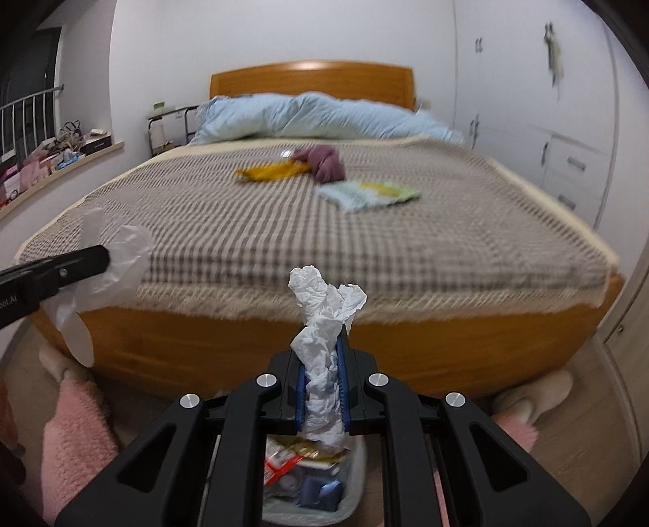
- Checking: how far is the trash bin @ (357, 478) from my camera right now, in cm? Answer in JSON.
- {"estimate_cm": 26}
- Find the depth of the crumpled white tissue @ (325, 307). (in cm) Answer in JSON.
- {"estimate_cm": 12}
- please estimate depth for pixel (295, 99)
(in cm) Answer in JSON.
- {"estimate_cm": 99}
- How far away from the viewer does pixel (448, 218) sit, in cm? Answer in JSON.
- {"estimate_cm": 33}
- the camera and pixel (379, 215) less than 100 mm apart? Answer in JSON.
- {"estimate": false}
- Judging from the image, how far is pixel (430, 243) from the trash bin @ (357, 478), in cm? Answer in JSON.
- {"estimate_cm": 34}
